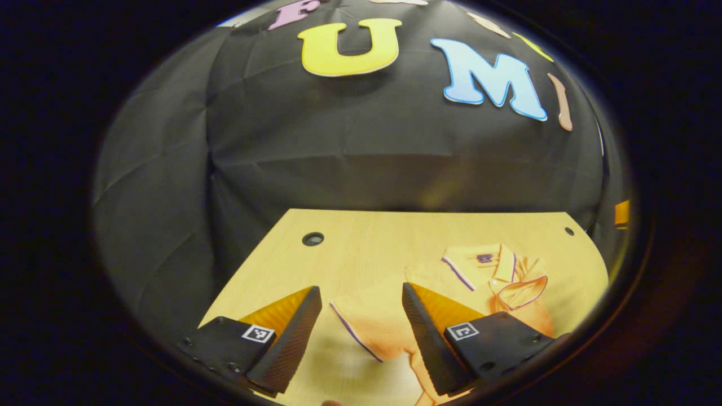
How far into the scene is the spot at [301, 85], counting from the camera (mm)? 447 mm.
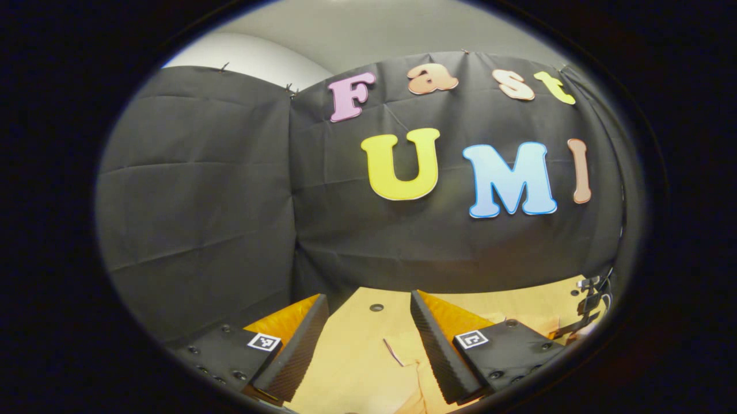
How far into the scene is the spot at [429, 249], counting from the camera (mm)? 768 mm.
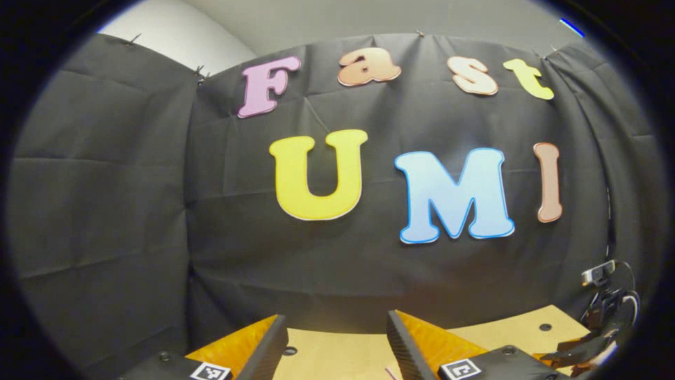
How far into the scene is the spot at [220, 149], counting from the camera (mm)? 1012 mm.
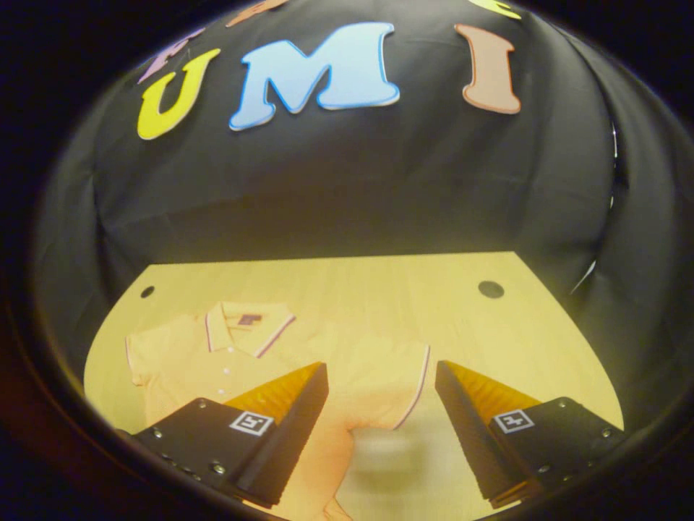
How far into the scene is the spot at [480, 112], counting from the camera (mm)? 320 mm.
